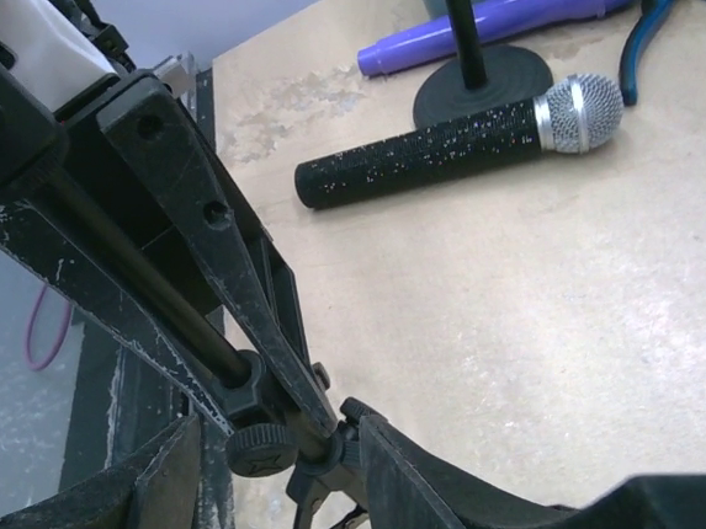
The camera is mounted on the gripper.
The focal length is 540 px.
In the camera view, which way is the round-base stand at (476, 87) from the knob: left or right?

Right

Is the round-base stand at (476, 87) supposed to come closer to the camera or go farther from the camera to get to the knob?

Closer

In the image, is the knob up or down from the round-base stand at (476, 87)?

Down

